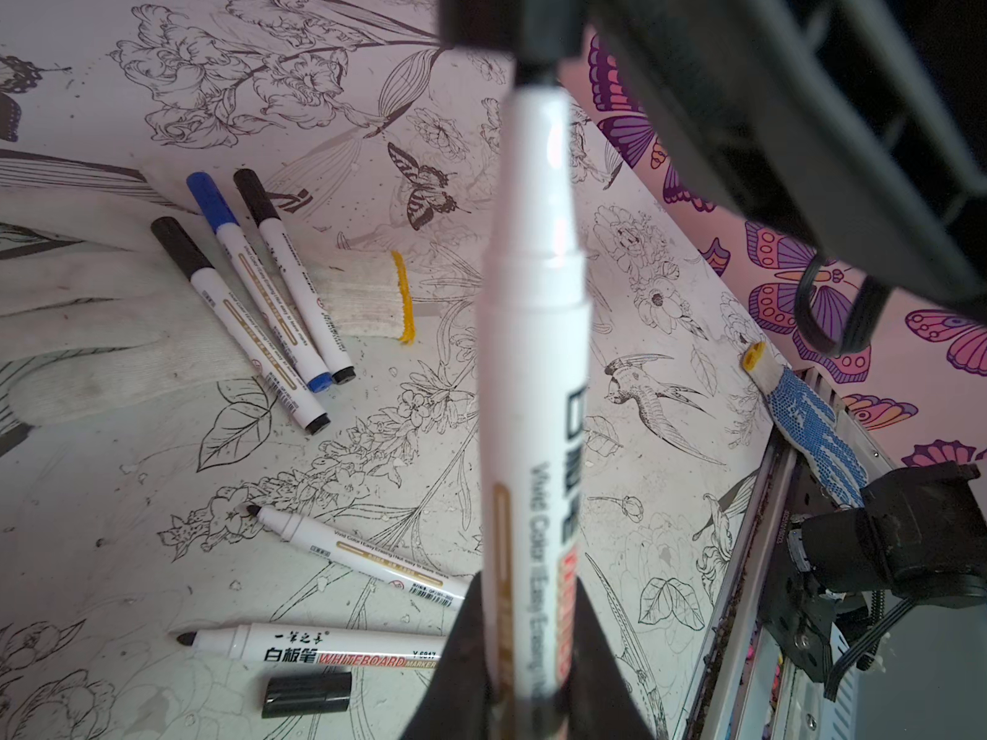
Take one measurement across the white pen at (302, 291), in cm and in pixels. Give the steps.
Real size: about 13.9 cm
Edges: (241, 169), (347, 380)
Size in pixels = sqrt((347 - 241)^2 + (380 - 169)^2) = 236 px
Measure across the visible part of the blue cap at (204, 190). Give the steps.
Real size: about 3.3 cm
Edges: (194, 173), (224, 223)
Size in pixels = sqrt((224 - 194)^2 + (223 - 173)^2) = 58 px
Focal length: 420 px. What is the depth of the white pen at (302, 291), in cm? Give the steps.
Depth = focal length * real size / size in pixels = 420 * 13.9 / 236 = 24.7 cm
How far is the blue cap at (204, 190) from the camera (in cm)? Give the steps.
Depth = focal length * real size / size in pixels = 420 * 3.3 / 58 = 23.9 cm
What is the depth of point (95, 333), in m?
0.197
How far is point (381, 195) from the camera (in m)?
0.342
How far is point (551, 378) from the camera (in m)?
0.046
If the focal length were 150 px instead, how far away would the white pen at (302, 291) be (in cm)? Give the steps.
Depth = focal length * real size / size in pixels = 150 * 13.9 / 236 = 8.8 cm
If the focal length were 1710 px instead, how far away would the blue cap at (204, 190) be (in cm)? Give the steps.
Depth = focal length * real size / size in pixels = 1710 * 3.3 / 58 = 97.3 cm
